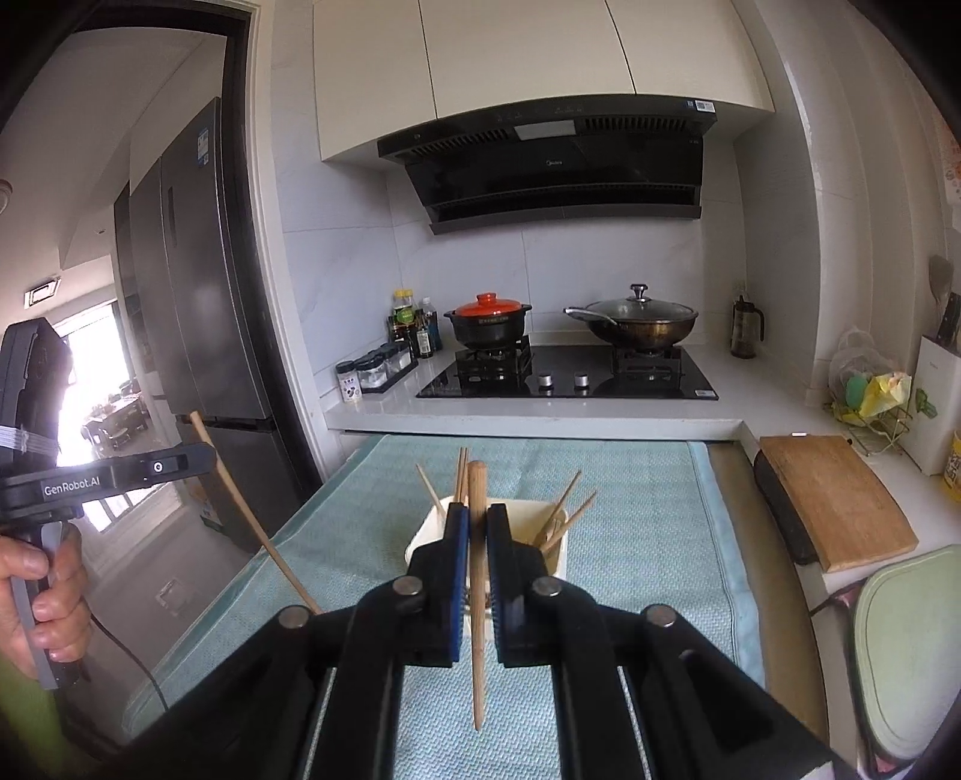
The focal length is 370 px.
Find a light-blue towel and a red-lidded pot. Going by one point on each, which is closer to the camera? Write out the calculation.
Light-blue towel: at (648, 540), depth ≈ 48.6 cm
Red-lidded pot: at (488, 321), depth ≈ 96.8 cm
Comparison: 48.6 < 96.8
Closer: light-blue towel
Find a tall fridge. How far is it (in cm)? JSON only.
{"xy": [204, 300], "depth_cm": 88.2}
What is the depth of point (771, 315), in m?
0.786
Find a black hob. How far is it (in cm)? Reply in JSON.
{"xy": [570, 378], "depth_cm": 93.5}
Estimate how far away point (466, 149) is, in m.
0.865
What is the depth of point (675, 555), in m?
0.446
